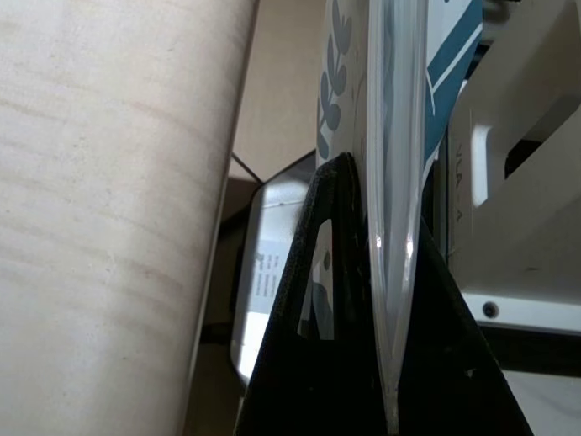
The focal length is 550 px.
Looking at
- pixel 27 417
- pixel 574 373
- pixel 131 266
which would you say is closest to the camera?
pixel 27 417

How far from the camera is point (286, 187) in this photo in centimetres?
79.7

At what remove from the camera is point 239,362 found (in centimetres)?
71.1

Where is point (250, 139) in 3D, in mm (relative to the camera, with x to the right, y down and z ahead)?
(-76, -159, 1088)

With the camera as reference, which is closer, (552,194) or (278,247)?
(552,194)

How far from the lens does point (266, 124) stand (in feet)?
3.614

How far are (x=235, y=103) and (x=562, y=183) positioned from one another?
16.5cm

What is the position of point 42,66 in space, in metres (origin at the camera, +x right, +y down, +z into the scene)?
(-0.113, -0.069, 0.249)

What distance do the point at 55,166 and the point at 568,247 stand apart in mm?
257

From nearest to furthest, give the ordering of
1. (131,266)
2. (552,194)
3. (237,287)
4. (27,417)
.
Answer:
(27,417)
(131,266)
(552,194)
(237,287)

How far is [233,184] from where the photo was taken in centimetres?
104.8

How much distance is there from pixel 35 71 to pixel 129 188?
0.235 ft

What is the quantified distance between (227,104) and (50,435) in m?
0.164

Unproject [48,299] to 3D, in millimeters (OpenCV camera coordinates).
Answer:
(-94, 31, 218)

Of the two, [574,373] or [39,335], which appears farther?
[574,373]

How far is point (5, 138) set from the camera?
0.776ft

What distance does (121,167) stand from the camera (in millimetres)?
239

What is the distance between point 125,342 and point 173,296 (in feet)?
0.089

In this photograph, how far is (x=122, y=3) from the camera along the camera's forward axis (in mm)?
266

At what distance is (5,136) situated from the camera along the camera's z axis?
23.7 cm

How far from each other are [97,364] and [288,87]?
984 millimetres

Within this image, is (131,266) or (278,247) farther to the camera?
(278,247)

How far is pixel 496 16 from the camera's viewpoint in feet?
1.479
